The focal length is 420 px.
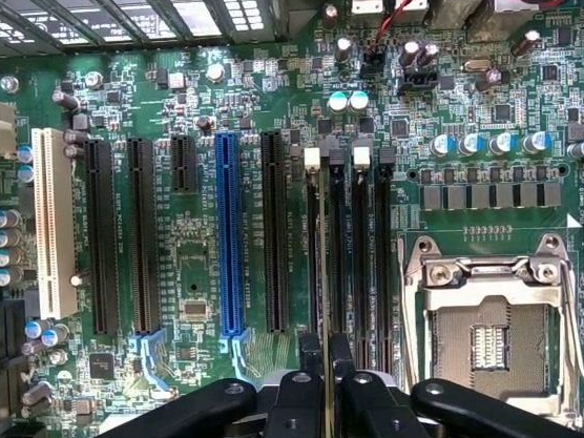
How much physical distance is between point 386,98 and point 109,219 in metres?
0.14

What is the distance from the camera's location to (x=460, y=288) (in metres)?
0.18

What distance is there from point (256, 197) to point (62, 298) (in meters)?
0.10

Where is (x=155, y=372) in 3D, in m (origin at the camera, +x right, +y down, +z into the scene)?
(-0.065, 0.074, 0.195)

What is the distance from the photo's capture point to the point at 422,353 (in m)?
0.19

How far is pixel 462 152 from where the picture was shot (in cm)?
18.5

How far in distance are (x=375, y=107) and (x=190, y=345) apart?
0.14 metres

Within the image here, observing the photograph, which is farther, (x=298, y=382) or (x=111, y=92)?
(x=111, y=92)

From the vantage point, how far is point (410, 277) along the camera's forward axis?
185 millimetres

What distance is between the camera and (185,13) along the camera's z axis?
167 mm

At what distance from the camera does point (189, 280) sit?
0.19m

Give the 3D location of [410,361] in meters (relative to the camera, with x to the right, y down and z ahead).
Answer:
(0.053, 0.064, 0.184)

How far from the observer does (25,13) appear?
6.28 inches

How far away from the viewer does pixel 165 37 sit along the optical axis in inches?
7.34

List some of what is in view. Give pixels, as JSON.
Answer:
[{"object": "thin green ram stick", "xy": [325, 419]}]

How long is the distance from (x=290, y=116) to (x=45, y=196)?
11.6cm
